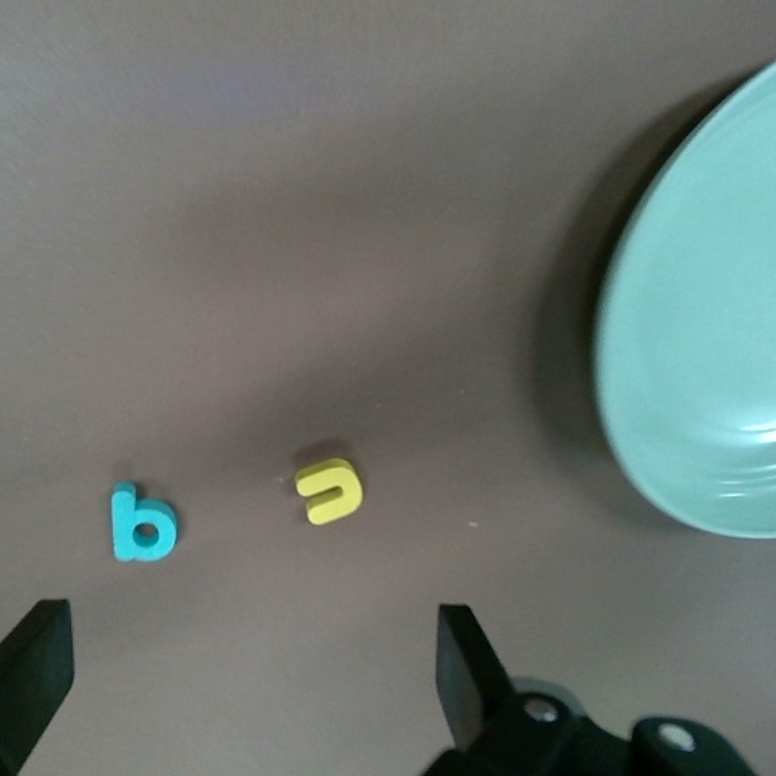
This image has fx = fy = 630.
distance from fingertips to the blue plate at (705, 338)	20.8 centimetres
